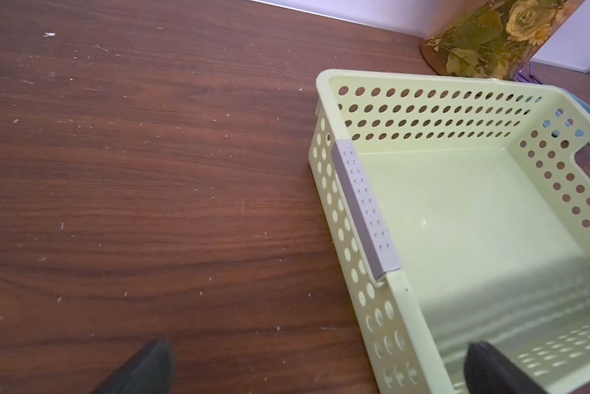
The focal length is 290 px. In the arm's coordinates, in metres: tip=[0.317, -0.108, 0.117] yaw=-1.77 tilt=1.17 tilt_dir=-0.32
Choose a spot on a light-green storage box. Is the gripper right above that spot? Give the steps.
Light-green storage box: pixel (486, 247)
Going straight down, the gripper lands at: (273, 387)
Gap right in the image ≈ 0.190 m
Gap up in the image ≈ 0.109 m
Image right, in the arm's axes = (cos(yaw), sin(yaw)) = (cos(-1.77), sin(-1.77)) = (-0.198, -0.980)
Image up, in the arm's axes = (-sin(yaw), cos(yaw)) = (0.980, -0.198)
Move = gap right * image right + gap up * image up = 0.190 * (-0.198, -0.980) + 0.109 * (0.980, -0.198) = (0.069, -0.208) m
Target = tip + move = (0.317, -0.108) + (0.069, -0.208) = (0.386, -0.316) m
Distance to move = sqrt(0.069^2 + (-0.208)^2) = 0.219 m
Lined up (within 0.02 m)? 0.219 >= 0.02, so no
